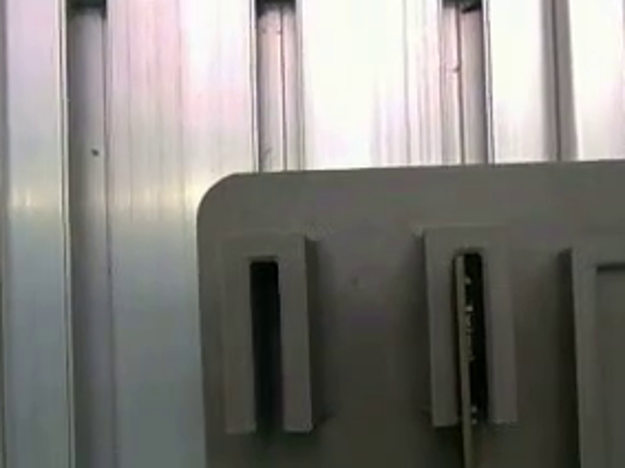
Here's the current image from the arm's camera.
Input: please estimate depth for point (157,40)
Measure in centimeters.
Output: 19.3 centimeters
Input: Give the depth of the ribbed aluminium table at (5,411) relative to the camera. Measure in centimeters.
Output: 19.0 centimeters
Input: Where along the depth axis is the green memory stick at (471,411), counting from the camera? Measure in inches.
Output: 6.3 inches
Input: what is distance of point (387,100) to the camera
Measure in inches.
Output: 7.4 inches
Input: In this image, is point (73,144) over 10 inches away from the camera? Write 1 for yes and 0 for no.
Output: 0
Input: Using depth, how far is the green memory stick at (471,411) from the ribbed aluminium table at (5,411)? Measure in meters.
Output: 0.098 meters
